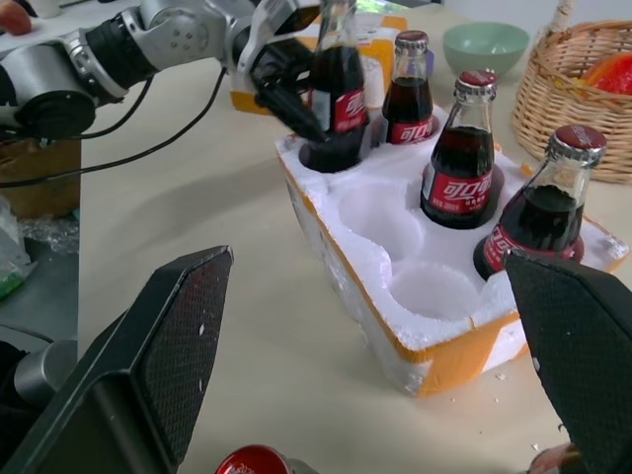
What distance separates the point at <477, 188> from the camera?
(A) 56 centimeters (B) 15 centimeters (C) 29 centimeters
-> C
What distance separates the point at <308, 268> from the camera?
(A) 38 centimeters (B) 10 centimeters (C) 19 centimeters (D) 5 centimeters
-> A
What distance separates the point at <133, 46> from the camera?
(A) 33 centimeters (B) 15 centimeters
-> A
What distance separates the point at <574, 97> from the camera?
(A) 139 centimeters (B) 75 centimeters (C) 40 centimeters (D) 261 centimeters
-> C
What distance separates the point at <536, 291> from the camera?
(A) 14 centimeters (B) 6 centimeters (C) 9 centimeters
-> C
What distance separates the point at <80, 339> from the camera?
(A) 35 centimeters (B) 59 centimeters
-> A
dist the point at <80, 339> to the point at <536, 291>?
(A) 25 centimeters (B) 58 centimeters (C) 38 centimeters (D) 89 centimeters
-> C
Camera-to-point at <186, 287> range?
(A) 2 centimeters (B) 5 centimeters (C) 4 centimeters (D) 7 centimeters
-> D
